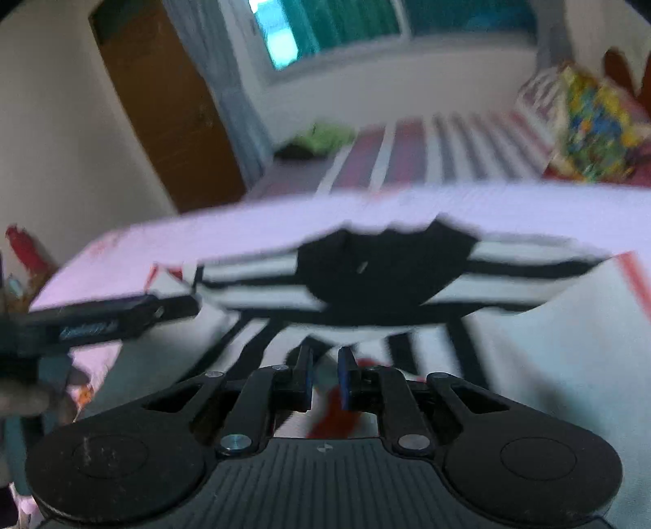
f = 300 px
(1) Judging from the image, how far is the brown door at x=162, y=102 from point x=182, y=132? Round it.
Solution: 30 centimetres
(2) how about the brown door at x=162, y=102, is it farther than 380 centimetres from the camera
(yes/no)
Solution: no
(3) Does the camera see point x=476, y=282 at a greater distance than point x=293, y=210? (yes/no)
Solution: no
